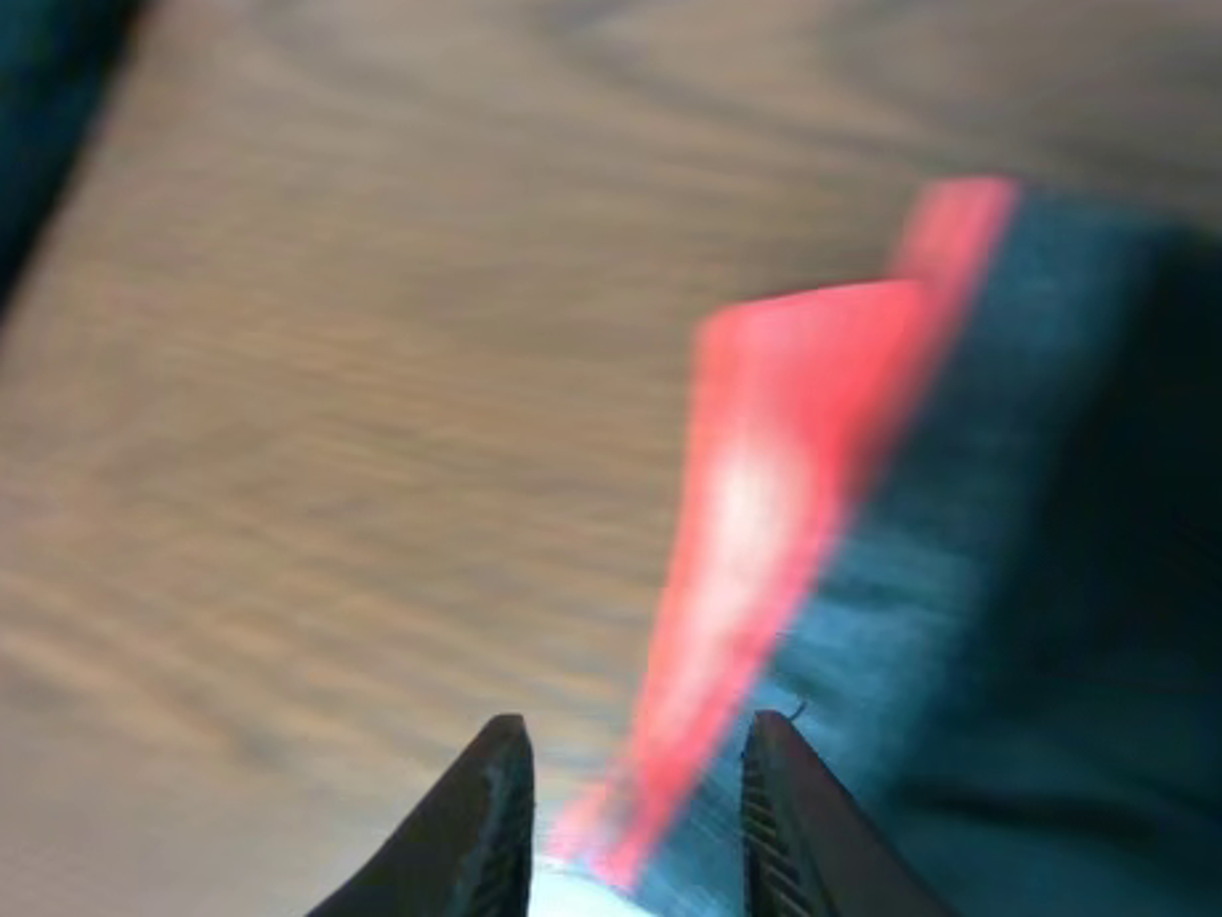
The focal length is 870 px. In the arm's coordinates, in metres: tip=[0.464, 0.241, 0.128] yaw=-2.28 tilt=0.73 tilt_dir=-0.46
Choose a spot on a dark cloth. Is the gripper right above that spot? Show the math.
Dark cloth: pixel (1130, 673)
Going straight down, the gripper lands at: (753, 740)
Offset right in the picture ≈ 0.090 m
Offset up in the picture ≈ 0.017 m
Picture right, in the arm's axes = (cos(yaw), sin(yaw)) = (cos(-2.28), sin(-2.28)) = (-0.651, -0.759)
Picture up, in the arm's axes = (-sin(yaw), cos(yaw)) = (0.759, -0.651)
Move = offset right × picture right + offset up × picture up = 0.090 × (-0.651, -0.759) + 0.017 × (0.759, -0.651) = (-0.046, -0.079) m
Target = tip + move = (0.464, 0.241) + (-0.046, -0.079) = (0.418, 0.162) m
Distance to move = √((-0.046)² + (-0.079)²) = 0.091 m
Lined up (within 0.02 m)? 0.091 ≥ 0.02, so no
